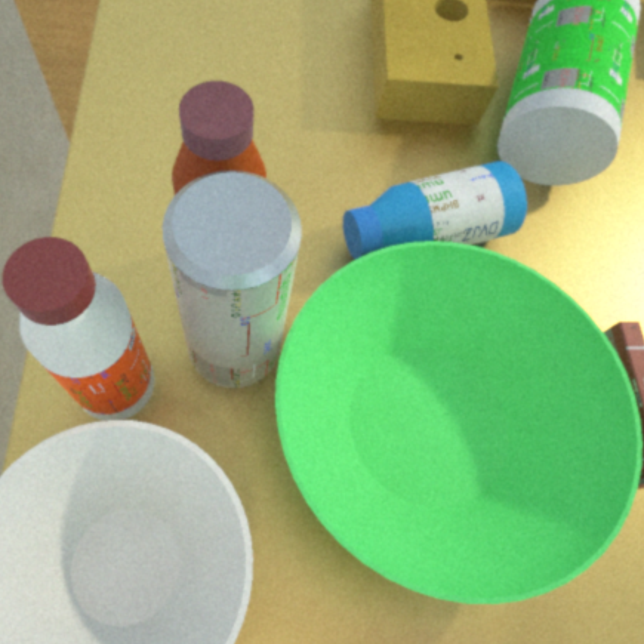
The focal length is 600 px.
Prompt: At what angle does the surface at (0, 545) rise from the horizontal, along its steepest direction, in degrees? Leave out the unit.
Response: 56

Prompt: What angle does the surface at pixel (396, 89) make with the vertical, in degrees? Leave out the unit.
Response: 0

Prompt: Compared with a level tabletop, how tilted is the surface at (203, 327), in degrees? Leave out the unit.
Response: 90

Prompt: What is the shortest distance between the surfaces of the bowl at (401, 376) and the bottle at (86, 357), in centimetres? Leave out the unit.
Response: 6.6

